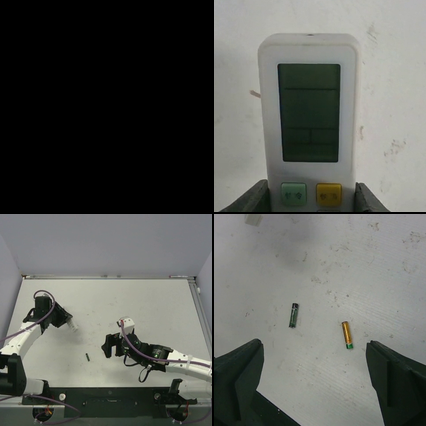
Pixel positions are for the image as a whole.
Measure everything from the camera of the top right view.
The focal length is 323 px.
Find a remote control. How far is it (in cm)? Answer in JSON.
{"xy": [308, 118], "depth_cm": 11.3}
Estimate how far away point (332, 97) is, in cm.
11.0
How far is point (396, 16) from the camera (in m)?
0.315
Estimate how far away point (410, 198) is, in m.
0.437
